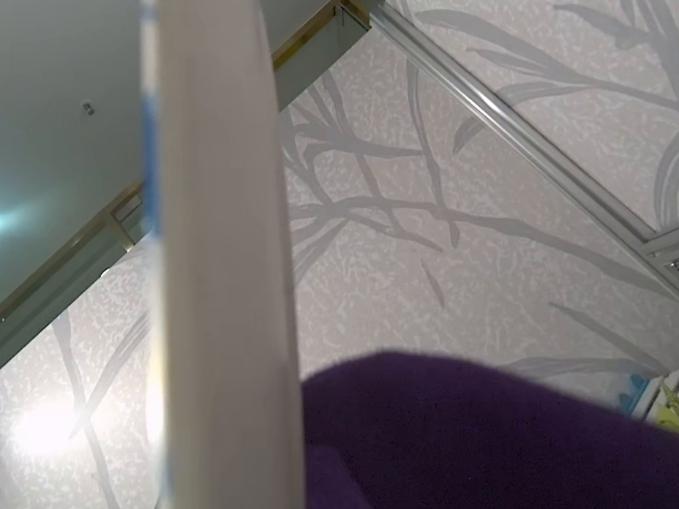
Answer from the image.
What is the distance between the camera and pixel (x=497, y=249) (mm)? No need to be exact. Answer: Roughly 797 mm.
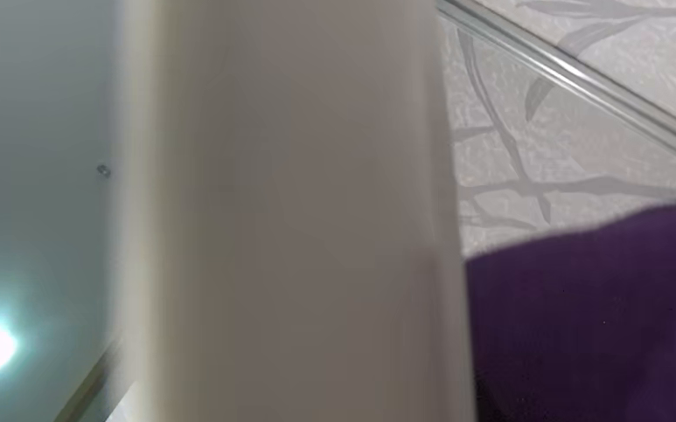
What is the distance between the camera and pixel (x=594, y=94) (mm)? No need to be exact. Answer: Roughly 799 mm.
